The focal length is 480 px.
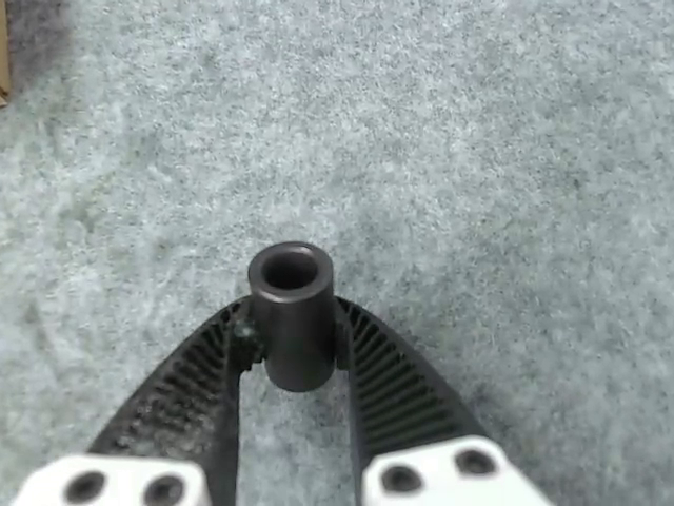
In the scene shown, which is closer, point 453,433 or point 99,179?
point 453,433

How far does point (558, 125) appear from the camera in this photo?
0.161 meters

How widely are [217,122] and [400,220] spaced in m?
0.070

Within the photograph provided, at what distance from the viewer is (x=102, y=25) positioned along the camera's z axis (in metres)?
0.173

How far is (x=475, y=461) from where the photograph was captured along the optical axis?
0.260 feet

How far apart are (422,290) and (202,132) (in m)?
0.089

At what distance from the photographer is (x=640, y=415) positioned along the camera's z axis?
0.134 m

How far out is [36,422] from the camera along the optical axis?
0.134 metres

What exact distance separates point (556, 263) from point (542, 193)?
0.023 metres

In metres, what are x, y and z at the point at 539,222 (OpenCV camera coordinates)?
(0.065, -0.007, 0.151)

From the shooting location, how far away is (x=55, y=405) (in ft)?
0.443

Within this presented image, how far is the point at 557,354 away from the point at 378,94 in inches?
3.96

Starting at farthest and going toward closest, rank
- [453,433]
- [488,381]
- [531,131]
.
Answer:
[531,131] → [488,381] → [453,433]

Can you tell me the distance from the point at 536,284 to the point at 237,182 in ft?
0.324

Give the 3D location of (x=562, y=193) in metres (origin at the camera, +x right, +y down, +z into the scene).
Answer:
(0.074, -0.017, 0.153)

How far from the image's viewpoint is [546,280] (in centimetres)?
14.5

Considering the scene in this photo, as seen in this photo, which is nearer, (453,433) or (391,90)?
(453,433)

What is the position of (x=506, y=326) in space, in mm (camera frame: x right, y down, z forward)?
(51, 24, 142)

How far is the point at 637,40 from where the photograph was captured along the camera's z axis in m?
0.169

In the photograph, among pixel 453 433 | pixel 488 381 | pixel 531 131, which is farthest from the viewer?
pixel 531 131

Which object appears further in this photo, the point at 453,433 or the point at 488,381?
the point at 488,381

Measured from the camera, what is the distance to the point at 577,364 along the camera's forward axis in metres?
0.138

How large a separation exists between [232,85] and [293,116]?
2.5cm
